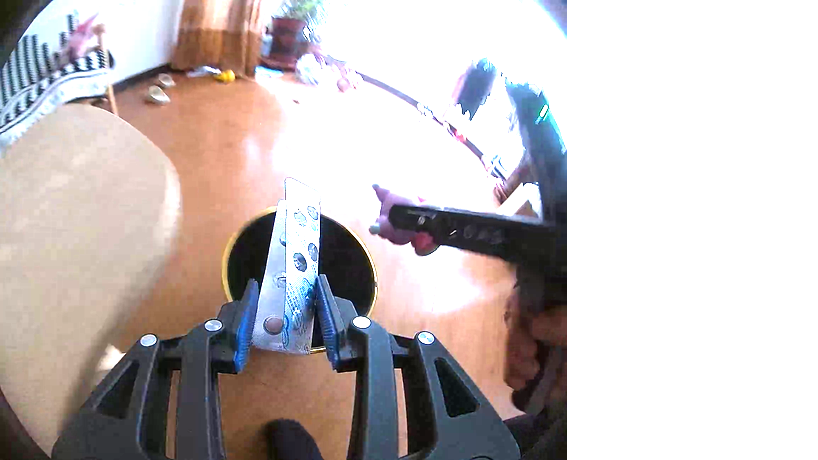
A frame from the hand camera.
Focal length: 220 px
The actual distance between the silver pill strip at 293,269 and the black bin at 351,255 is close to 29 cm.
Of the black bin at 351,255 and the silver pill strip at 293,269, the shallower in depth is the silver pill strip.
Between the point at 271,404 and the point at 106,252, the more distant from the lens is the point at 271,404.
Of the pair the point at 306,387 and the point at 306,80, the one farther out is the point at 306,80.
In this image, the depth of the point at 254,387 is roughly 40 cm.
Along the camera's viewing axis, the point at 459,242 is 9 cm out.
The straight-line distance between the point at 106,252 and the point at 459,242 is 19 cm.
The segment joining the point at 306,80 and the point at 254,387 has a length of 206 cm.
